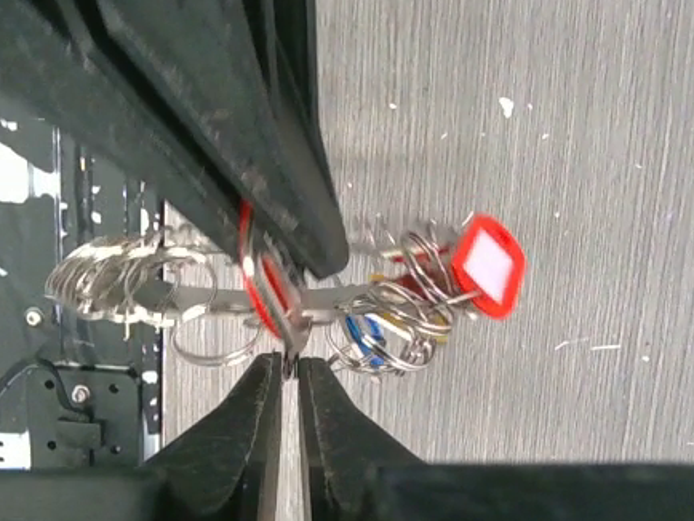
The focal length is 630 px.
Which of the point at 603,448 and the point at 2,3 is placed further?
the point at 603,448

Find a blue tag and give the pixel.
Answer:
[355,328]

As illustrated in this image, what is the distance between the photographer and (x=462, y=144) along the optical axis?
0.363 metres

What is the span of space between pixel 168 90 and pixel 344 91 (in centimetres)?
28.3

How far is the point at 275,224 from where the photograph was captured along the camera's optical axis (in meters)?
0.108

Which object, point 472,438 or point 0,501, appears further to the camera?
point 472,438

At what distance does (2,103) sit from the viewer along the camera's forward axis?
0.348m

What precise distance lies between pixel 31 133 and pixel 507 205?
10.88 inches

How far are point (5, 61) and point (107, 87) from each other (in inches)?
0.50

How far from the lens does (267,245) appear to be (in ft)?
0.366

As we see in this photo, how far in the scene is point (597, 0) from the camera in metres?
0.354

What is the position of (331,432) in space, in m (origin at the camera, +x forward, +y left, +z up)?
(0.094, 0.002, -0.026)

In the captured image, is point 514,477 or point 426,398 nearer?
point 514,477

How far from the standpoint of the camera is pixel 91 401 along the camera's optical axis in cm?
37.4

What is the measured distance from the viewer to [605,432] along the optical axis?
0.391m

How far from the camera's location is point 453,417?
1.268 ft

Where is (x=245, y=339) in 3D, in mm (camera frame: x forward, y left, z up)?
(376, 62, -48)

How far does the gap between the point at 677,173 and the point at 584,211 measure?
54 millimetres
